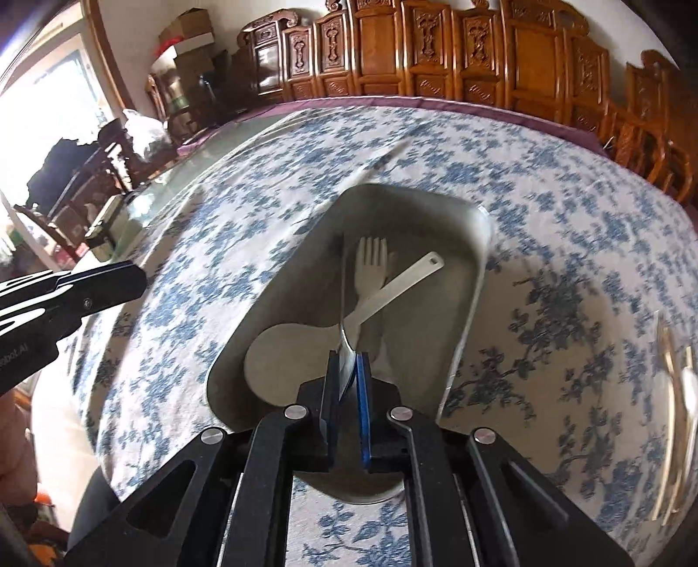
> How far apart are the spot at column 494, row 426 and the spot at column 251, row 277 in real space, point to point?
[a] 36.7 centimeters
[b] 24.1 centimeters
[b]
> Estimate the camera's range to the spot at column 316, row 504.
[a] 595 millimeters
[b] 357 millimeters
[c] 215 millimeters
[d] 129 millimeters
[d]
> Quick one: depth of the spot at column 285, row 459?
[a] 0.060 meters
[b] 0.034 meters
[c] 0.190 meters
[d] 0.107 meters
[a]
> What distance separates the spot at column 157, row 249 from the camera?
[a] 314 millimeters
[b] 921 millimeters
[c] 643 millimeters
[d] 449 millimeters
[a]
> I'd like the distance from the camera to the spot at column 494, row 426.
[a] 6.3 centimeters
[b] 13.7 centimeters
[b]
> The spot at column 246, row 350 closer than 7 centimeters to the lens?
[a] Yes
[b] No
[b]
